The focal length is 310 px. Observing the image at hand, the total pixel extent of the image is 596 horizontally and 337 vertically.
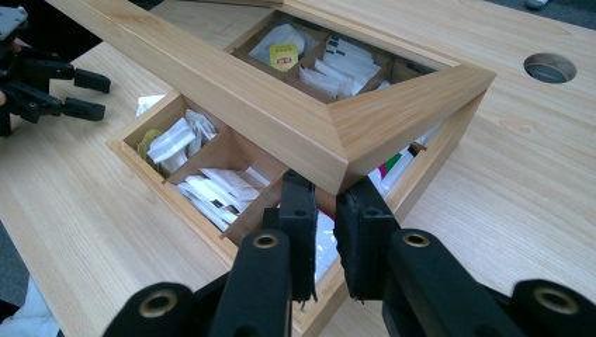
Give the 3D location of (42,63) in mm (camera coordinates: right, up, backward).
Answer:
(-307, 128, -365)

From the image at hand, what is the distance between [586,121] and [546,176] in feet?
0.270

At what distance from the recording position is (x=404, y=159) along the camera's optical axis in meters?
0.218

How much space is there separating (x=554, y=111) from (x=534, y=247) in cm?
15.4

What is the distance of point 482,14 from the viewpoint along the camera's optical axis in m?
0.394

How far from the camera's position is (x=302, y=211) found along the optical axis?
7.9cm

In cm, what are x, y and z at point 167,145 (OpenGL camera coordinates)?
(-10.8, 2.0, -25.5)

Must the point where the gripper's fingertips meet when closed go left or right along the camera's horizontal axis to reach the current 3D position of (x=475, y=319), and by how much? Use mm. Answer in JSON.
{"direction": "right", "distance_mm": 20}

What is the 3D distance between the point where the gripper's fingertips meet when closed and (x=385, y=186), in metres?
0.115

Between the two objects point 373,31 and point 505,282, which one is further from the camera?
point 373,31

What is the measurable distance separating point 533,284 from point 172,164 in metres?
0.253

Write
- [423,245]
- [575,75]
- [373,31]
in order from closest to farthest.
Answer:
[423,245], [373,31], [575,75]

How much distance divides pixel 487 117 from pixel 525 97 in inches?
1.96

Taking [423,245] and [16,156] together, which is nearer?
[423,245]

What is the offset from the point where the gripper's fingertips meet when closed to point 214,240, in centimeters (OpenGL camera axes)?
(-6.4, -4.0, -9.1)

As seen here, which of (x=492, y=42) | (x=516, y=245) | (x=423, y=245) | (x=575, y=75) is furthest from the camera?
(x=492, y=42)

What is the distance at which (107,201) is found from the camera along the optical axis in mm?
323

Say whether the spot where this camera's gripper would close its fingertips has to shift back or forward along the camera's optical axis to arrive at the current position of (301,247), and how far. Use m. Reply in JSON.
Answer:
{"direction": "back", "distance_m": 0.035}

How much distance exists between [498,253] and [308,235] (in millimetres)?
240

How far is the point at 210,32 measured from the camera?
451mm

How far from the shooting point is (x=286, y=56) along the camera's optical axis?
306mm

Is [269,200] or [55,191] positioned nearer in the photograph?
[269,200]

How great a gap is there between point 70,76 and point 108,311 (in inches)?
11.83

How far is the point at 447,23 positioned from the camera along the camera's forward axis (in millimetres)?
394

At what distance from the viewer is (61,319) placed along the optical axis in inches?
10.47

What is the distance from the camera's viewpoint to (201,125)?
277 millimetres

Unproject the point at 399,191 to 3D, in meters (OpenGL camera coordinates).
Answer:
(0.069, -0.015, -0.205)
